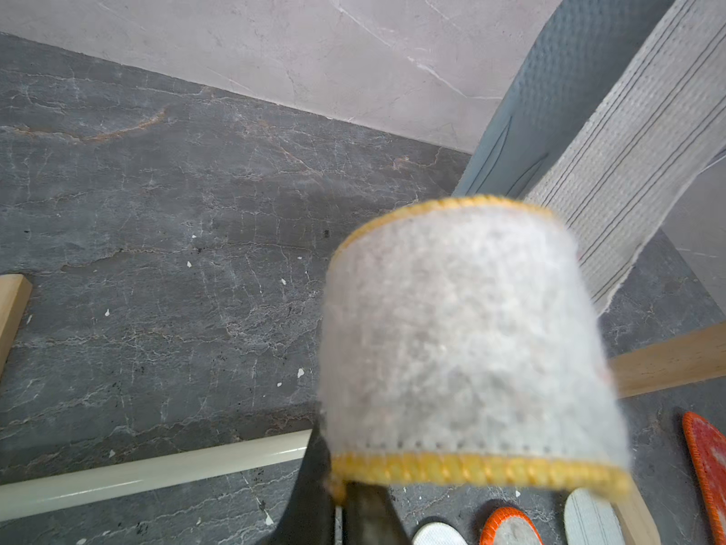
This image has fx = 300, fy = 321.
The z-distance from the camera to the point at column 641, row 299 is 42 centimeters.
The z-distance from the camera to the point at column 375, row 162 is 37 centimeters.
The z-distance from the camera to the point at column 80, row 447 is 16 centimeters.
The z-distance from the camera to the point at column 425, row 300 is 6 centimeters.
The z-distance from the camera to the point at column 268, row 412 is 20 centimeters.
